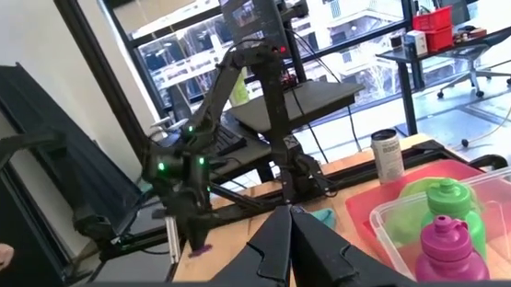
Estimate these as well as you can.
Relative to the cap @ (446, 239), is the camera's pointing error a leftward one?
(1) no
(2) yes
2
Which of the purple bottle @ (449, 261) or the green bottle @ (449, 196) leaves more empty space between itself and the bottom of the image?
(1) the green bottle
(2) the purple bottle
1
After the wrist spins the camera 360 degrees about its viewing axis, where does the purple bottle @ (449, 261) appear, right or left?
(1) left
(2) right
2
